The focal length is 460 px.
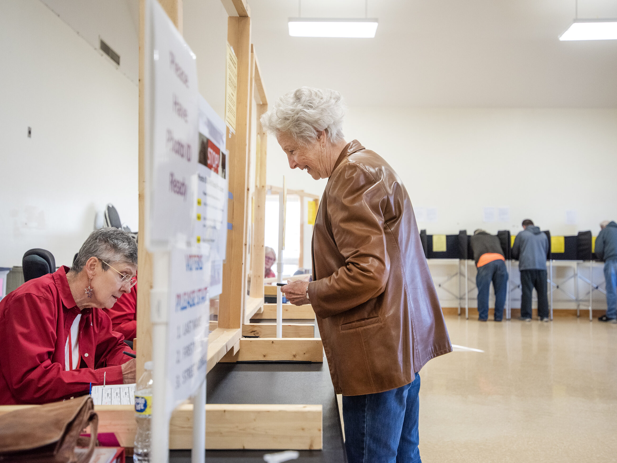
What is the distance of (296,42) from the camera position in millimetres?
6395

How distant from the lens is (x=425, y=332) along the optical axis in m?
1.29

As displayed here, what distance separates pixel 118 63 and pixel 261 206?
4.12 m

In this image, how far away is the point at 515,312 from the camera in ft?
26.2

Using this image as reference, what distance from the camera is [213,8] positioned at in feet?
19.3

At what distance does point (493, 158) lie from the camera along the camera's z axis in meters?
8.18

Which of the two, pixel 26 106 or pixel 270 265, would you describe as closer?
pixel 26 106

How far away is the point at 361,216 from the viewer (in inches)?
46.1

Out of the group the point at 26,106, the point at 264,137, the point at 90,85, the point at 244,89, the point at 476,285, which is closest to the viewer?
the point at 244,89

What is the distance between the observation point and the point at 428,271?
1.35m

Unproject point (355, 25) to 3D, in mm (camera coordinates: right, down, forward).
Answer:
(528, -2319, 5211)

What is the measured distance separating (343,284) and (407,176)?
286 inches

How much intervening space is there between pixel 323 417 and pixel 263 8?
18.0 ft

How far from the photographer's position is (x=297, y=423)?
103 cm

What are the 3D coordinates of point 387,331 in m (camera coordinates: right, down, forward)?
(0.20, 0.26, 1.19)

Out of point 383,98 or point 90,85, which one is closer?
point 90,85

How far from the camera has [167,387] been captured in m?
0.60

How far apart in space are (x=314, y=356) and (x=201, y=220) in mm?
1199

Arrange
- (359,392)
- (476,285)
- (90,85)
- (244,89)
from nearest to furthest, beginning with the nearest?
(359,392), (244,89), (90,85), (476,285)

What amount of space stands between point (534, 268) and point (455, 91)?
3.13m

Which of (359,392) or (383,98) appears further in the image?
(383,98)

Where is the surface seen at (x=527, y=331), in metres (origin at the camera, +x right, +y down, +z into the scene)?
(2.95, 1.35, 6.22)

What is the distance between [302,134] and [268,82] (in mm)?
6529
